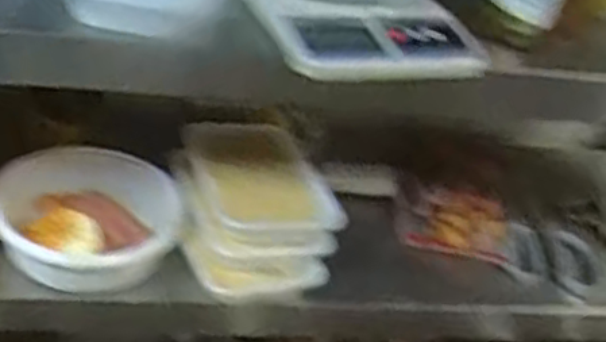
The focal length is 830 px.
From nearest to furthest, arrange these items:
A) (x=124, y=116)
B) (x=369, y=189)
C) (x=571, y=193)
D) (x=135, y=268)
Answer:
(x=135, y=268) → (x=124, y=116) → (x=369, y=189) → (x=571, y=193)

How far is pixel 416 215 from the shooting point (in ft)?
2.904

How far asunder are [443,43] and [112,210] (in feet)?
1.108

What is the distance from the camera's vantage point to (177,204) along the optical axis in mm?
772

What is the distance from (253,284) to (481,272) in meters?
0.251

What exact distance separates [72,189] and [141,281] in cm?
11.9

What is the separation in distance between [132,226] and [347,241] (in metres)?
0.236

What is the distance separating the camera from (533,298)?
0.850 m

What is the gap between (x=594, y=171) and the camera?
1169 millimetres

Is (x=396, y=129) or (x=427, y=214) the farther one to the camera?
(x=396, y=129)

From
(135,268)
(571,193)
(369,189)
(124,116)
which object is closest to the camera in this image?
(135,268)

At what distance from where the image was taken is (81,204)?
767 mm

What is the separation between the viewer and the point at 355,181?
36.41 inches

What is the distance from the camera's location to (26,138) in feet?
2.689

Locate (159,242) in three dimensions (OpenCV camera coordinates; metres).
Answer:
(-0.124, 0.062, 0.718)

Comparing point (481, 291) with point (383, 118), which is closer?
point (481, 291)

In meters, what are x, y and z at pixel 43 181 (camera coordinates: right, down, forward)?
(-0.245, 0.011, 0.768)

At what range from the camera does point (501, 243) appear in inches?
35.16

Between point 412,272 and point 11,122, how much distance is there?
42.8 centimetres

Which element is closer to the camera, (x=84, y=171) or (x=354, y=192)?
(x=84, y=171)

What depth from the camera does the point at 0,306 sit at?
70.5cm

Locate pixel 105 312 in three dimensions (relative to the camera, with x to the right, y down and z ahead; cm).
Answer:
(-17.9, 12.9, 74.5)

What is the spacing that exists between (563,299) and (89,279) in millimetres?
461
